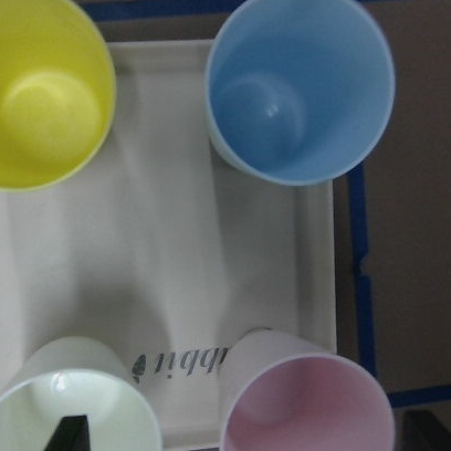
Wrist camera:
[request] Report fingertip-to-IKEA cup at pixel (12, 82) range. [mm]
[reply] 193
